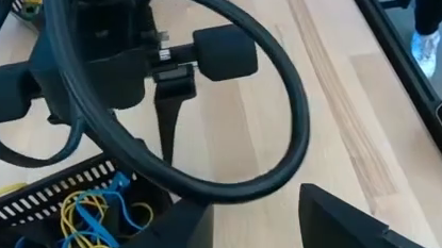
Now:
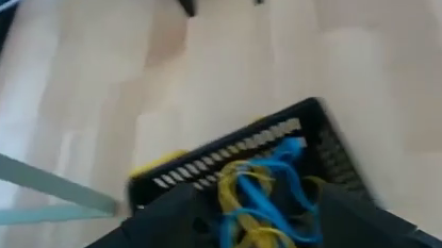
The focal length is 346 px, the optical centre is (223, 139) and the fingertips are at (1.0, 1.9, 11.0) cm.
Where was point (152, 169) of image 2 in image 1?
out of view
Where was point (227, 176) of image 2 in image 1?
[68, 205]
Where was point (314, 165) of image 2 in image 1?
[143, 194]
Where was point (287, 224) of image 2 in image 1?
[115, 242]
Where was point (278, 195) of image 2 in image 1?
[109, 219]
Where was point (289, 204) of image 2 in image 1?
[117, 227]
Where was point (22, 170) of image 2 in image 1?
out of view
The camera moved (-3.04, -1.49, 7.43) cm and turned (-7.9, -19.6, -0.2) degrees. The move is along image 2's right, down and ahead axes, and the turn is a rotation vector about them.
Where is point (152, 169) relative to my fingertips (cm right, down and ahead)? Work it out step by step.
In image 1: out of view, so can't triangulate
Estimated depth ≈ 25.6 cm
Right of the camera = (x - centre x) × depth / focal length = (152 - 223) × 25.6 / 346 = -5.3 cm
Down from the camera = (y - centre y) × depth / focal length = (169 - 139) × 25.6 / 346 = 2.2 cm
Offset = (right, down, depth) - fingertips = (-5.3, 2.2, 25.6) - (1.0, 1.9, 11.0) = (-6.3, 0.3, 14.6) cm
Between the fingers? no
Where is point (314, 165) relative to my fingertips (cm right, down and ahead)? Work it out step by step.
In image 1: (143, 194)
Lens distortion: small
Corrected for the turn = (143, 194) rotated by (7.9, 19.6, 0.2) degrees = (263, 145)
Shift in x = 263 - 314 = -51 px
Pixels from centre = 263 - 223 = 40 px
Depth = (focal length × move right - pixels from centre × move ahead) / shift = (346 × (-3.04) - 40 × 7.43) / (-51) = (-1051.84 - 297.2) / (-51) = -1349.04 / (-51) = 26.5 cm
Right of the camera = (x - centre x) × depth / focal length = (314 - 223) × 26.5 / 346 = 7.0 cm
Down from the camera = (y - centre y) × depth / focal length = (165 - 139) × 26.5 / 346 = 2.0 cm
Offset = (right, down, depth) - fingertips = (7.0, 2.0, 26.5) - (1.0, 1.9, 11.0) = (6.0, 0.1, 15.5) cm
Between the fingers? no
